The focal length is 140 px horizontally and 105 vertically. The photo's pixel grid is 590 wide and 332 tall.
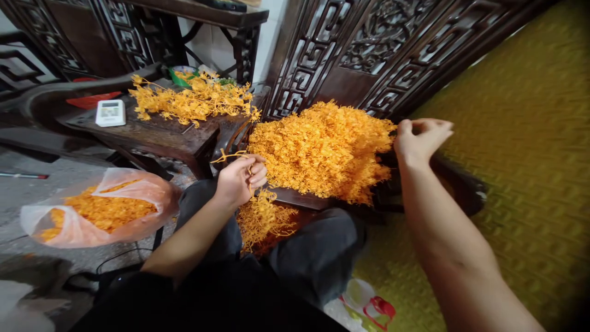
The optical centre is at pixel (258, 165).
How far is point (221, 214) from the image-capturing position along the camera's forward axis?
25.0 centimetres

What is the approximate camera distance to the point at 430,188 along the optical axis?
0.276 meters

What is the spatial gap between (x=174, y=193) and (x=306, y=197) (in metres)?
0.541

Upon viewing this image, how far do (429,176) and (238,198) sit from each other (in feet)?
1.225

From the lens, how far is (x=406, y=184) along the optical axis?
1.004 ft

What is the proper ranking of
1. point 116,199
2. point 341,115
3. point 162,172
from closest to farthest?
point 341,115
point 116,199
point 162,172

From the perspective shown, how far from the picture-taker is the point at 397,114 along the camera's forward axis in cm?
58.2

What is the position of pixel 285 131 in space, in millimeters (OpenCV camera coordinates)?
(96, -158, 504)

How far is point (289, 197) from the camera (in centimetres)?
53.6

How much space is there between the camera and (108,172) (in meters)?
0.523

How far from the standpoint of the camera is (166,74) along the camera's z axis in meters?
0.520

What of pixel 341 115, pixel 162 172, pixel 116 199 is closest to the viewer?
pixel 341 115

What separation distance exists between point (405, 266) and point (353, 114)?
0.663 metres

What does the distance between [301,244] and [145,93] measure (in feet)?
2.293

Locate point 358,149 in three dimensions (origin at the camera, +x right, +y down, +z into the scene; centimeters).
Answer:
(31.0, -6.7, 44.6)

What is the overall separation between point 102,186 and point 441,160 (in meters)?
1.068

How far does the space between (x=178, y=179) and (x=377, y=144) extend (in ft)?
3.130

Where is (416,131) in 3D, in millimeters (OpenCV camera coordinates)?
(349, -102, 319)

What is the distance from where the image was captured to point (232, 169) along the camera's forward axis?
0.236 meters

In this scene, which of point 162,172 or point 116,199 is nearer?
point 116,199

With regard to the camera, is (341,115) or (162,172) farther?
(162,172)

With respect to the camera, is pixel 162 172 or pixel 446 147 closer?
pixel 446 147

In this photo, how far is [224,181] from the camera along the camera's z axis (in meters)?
0.232
